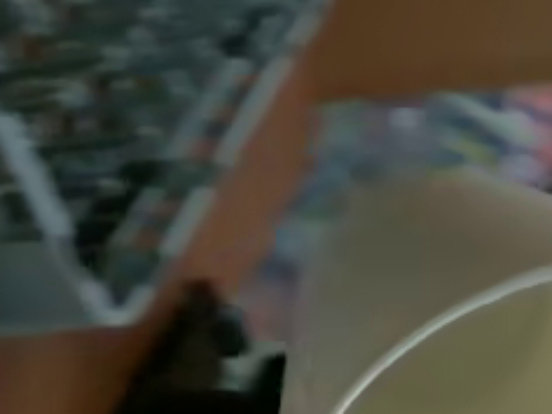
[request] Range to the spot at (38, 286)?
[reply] approx. 38.1 cm
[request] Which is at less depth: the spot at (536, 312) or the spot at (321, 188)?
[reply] the spot at (536, 312)
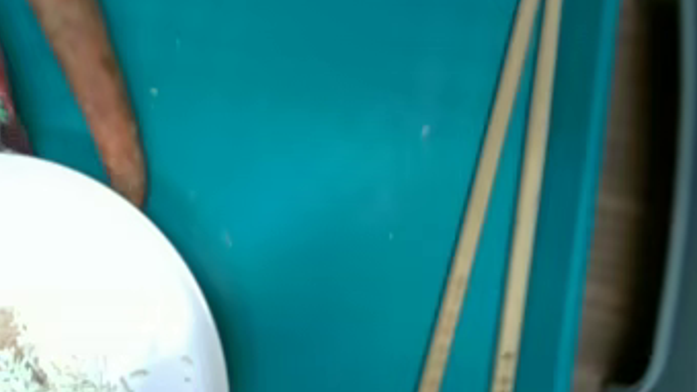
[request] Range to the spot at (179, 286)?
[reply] approx. 23.5 cm
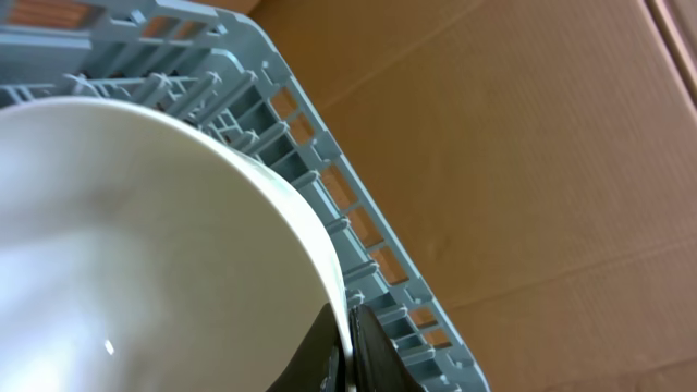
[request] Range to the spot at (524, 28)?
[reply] approx. 43.5 cm
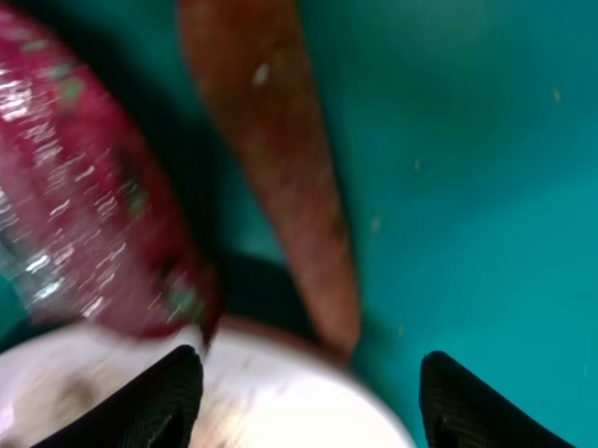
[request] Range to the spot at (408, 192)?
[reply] approx. 12.1 cm
